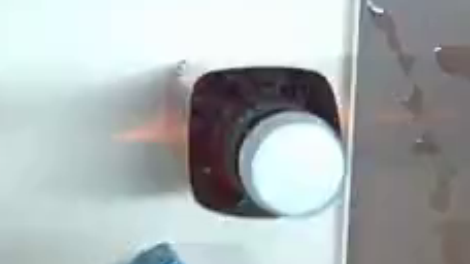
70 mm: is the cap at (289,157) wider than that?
No.
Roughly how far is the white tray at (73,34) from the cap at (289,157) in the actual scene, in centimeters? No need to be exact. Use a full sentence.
The cap at (289,157) lies at a distance from the white tray at (73,34) of about 27 cm.
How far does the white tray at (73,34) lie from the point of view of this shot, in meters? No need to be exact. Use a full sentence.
Seen from the camera, the white tray at (73,34) lies at a depth of 0.53 m.
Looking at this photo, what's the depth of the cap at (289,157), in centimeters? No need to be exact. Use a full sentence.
From the lens, the cap at (289,157) is about 30 cm away.
